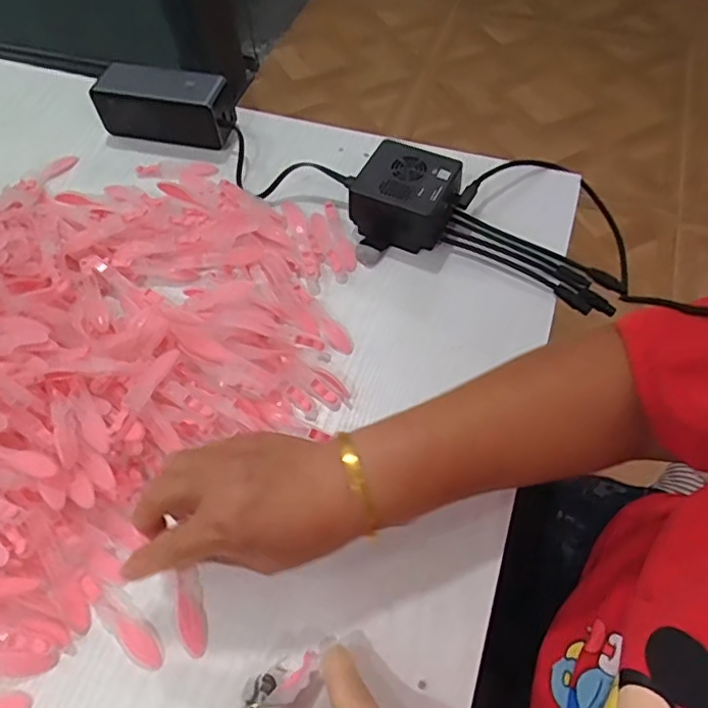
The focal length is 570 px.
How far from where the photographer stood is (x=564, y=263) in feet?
1.55

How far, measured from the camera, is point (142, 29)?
1535 millimetres

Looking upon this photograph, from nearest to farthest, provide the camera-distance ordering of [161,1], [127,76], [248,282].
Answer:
[248,282] < [127,76] < [161,1]

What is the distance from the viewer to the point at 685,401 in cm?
28.5

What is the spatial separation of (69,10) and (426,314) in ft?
5.67

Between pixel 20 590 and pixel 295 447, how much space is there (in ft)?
0.61

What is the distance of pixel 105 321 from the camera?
0.45 m

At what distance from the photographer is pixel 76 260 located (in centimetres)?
48.8

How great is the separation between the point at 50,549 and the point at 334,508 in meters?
0.19

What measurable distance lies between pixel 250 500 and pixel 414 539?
0.12 meters

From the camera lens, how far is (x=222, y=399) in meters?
0.41

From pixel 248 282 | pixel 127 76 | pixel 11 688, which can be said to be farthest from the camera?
pixel 127 76

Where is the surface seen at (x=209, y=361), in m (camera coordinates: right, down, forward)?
(-0.105, 0.006, 0.417)

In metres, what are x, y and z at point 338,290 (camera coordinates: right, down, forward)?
(-0.013, -0.053, 0.473)

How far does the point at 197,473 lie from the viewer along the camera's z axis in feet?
1.02

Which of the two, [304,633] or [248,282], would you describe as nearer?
[304,633]

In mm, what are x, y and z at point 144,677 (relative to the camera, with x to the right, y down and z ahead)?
(-124, 191, 338)

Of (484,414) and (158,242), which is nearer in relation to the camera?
(484,414)

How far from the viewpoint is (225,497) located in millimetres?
301

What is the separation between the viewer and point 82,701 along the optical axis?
1.092ft

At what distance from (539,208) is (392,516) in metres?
0.37

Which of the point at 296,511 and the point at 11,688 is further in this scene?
the point at 11,688

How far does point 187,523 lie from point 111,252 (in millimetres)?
291
